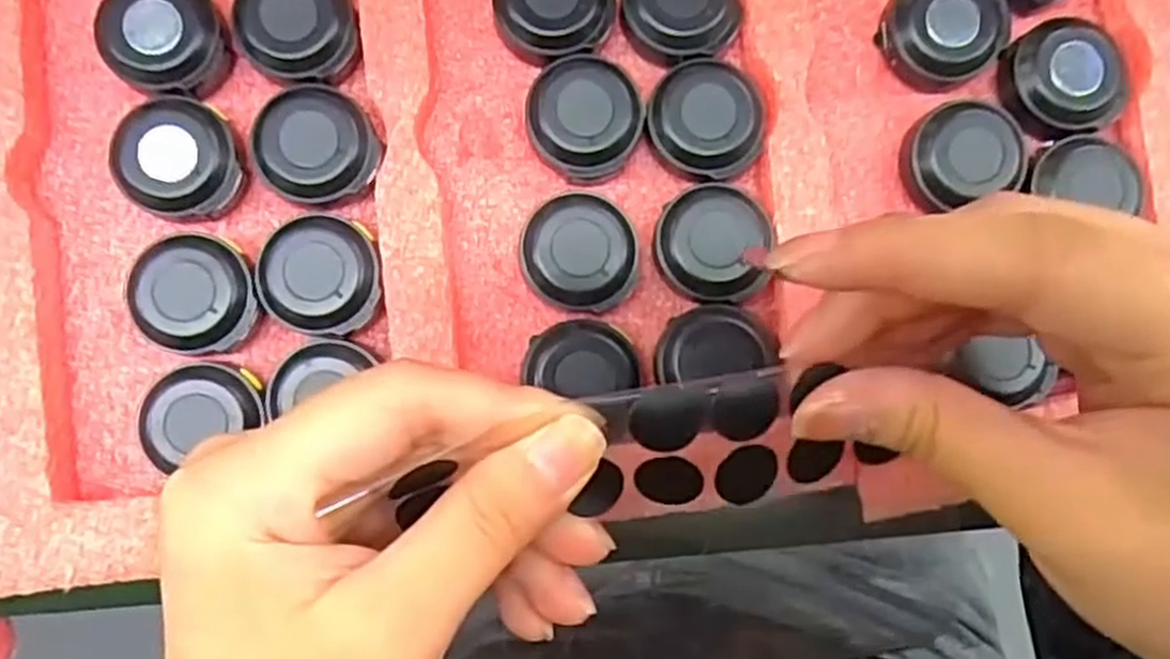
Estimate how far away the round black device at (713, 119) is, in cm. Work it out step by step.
Endpoints: (705, 58), (705, 180)
Actual size ≈ 3.1 cm
Apparent size = 180 - 58 = 122 px
Focal length ≈ 840 px
Distance from the camera = focal length * actual size / apparent size = 840 * 3.1 / 122 = 21.3 cm
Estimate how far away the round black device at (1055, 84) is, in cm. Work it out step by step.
Endpoints: (998, 77), (1128, 77)
Actual size ≈ 3.4 cm
Apparent size = 1128 - 998 = 130 px
Distance from the camera = focal length * actual size / apparent size = 840 * 3.4 / 130 = 22.0 cm
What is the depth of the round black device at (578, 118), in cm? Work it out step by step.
Endpoints: (584, 54), (584, 182)
Actual size ≈ 3.2 cm
Apparent size = 182 - 54 = 128 px
Distance from the camera = focal length * actual size / apparent size = 840 * 3.2 / 128 = 21.0 cm
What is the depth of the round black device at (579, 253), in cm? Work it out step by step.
Endpoints: (579, 193), (579, 311)
Actual size ≈ 3.0 cm
Apparent size = 311 - 193 = 118 px
Distance from the camera = focal length * actual size / apparent size = 840 * 3.0 / 118 = 21.4 cm
